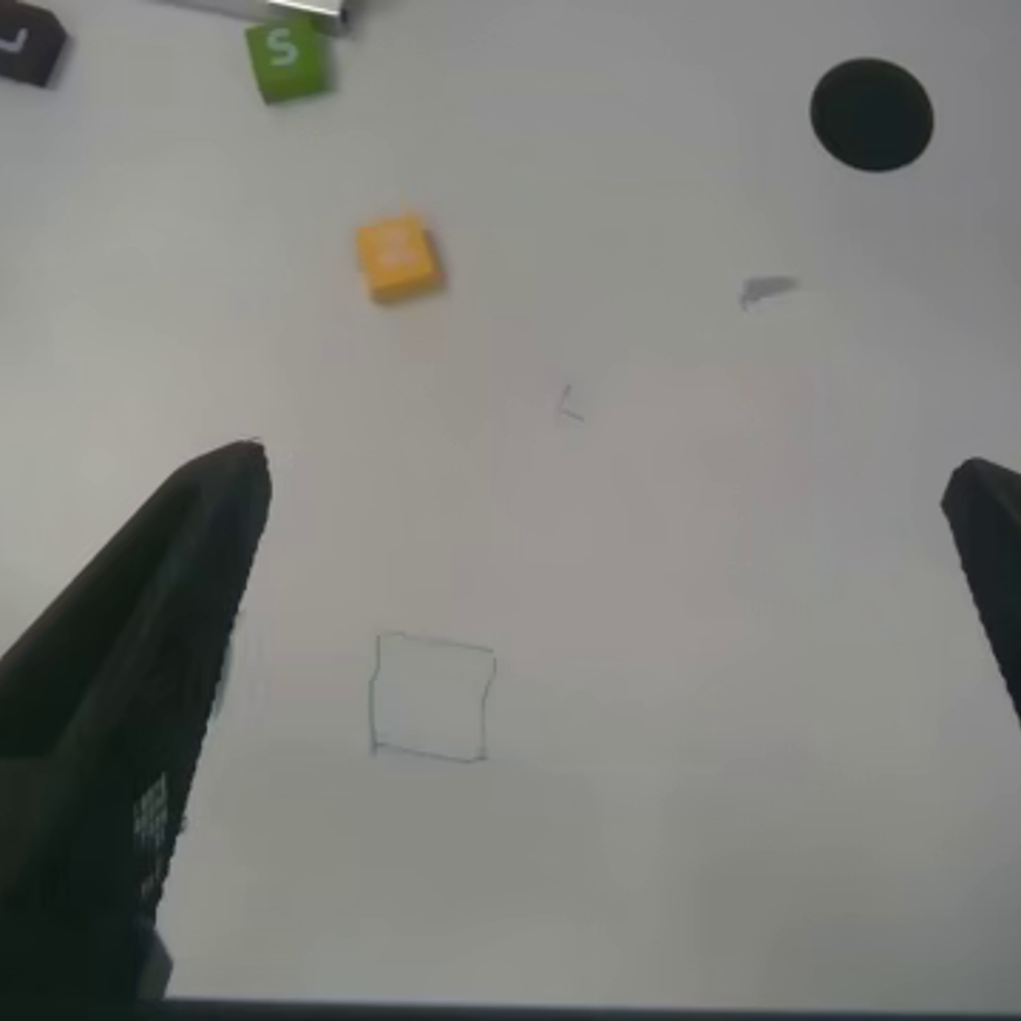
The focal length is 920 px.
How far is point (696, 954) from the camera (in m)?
0.370
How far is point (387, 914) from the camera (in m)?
0.368
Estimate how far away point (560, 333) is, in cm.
40.9
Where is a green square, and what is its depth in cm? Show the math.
Location: (287, 43)
Edges: (252, 67), (324, 51)
Size in the image = sqrt((324 - 252)^2 + (67 - 51)^2) = 74 px
Actual size: about 3.3 cm
Depth = focal length * actual size / size in the image = 920 * 3.3 / 74 = 41.0 cm
